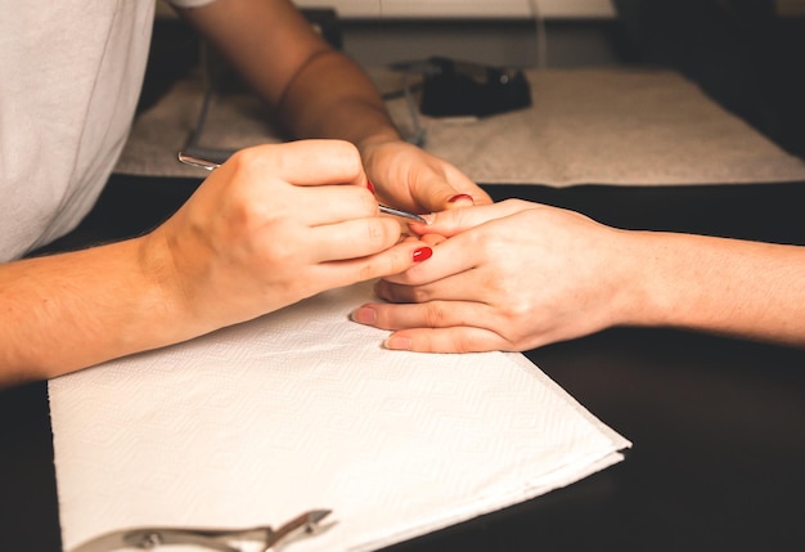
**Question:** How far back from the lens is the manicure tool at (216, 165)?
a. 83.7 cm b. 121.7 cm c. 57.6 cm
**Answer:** c.

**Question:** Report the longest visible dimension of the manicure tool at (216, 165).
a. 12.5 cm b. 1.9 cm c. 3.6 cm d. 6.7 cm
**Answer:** a.

